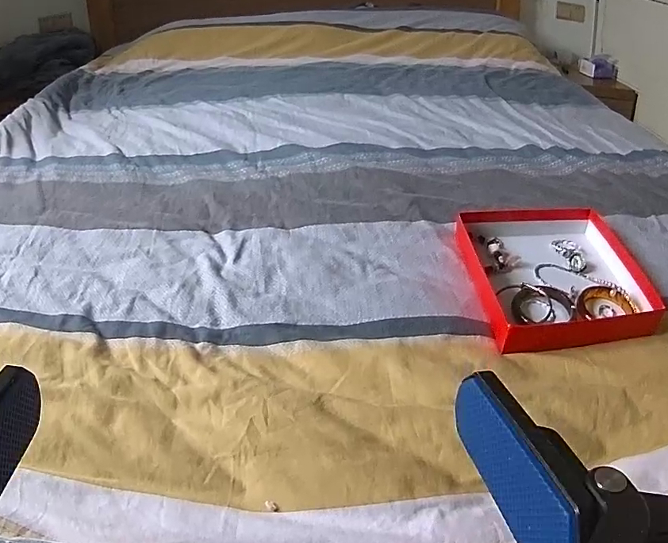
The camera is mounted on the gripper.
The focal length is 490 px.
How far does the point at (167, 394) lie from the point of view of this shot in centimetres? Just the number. 39.6
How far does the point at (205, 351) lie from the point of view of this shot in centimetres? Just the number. 44.3
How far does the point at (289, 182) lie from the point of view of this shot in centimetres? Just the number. 72.9
